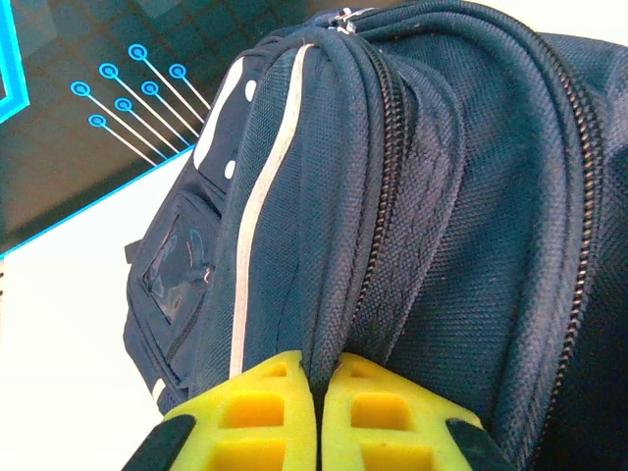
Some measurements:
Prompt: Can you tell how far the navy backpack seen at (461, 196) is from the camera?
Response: Roughly 8 centimeters.

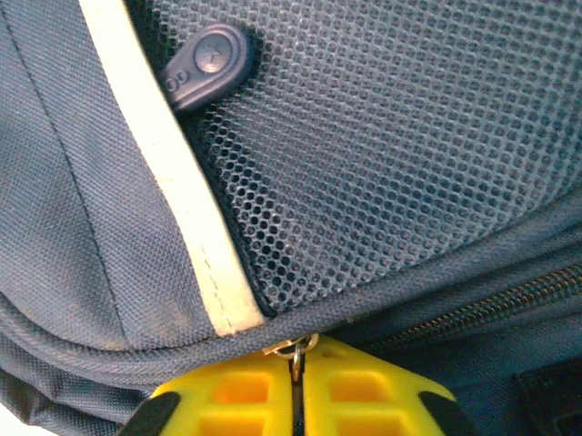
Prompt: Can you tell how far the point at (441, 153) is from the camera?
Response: Roughly 6 centimeters.

